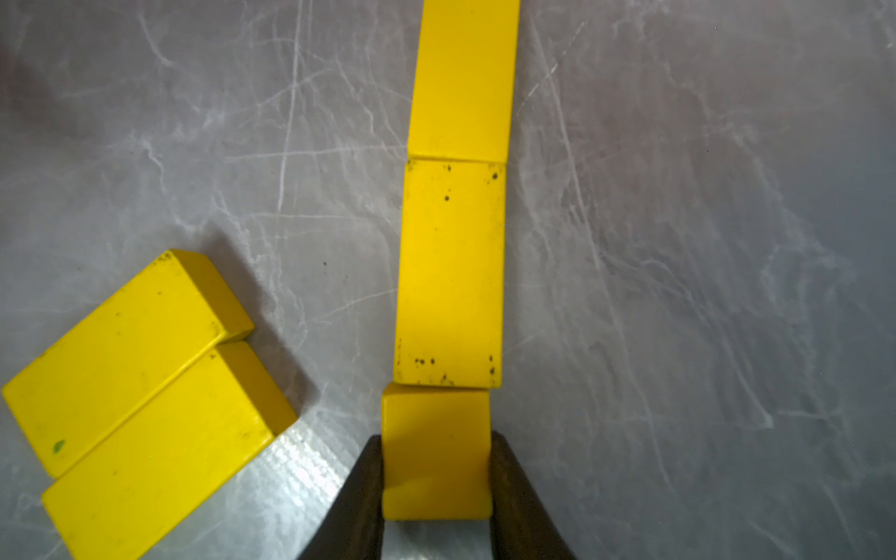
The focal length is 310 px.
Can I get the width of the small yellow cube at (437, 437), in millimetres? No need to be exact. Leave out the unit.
30
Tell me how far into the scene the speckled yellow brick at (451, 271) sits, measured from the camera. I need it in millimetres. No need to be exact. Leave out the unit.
91
